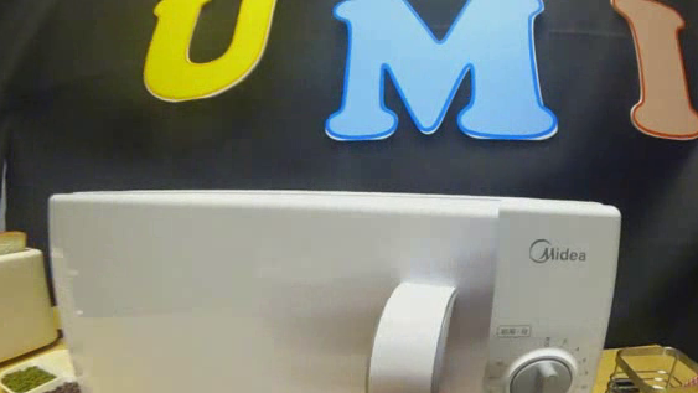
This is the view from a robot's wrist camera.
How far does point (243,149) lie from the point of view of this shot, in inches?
24.7

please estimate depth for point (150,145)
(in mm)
665

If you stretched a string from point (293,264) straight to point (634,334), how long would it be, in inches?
25.0

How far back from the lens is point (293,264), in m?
0.139

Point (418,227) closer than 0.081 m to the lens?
No

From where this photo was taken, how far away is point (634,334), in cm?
50.0

